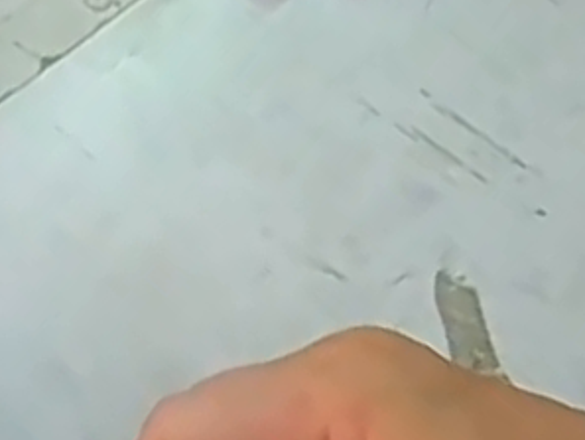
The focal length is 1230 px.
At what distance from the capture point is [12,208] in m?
0.42

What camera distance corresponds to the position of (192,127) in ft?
1.45

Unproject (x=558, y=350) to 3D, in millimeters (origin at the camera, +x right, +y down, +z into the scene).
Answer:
(84, 41, 387)

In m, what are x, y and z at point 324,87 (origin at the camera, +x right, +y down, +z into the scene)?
(0.012, -0.049, 0.457)

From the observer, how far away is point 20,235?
412 millimetres

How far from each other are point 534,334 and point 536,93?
0.11 meters

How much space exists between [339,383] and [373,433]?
0.01m

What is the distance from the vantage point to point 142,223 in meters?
0.42

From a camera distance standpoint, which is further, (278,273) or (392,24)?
(392,24)

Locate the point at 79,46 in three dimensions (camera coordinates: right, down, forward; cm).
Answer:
(-8.2, -6.7, 47.3)

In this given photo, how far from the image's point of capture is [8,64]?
46.7cm

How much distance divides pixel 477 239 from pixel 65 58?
6.79 inches

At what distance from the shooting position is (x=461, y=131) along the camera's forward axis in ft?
1.45

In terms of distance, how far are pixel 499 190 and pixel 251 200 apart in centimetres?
8.7

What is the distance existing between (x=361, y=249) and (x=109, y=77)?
12.0 cm

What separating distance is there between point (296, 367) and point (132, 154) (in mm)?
188

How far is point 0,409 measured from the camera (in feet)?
1.25

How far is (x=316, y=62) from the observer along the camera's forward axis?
463 mm

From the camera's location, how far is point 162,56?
466 millimetres

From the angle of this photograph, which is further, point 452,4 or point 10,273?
point 452,4
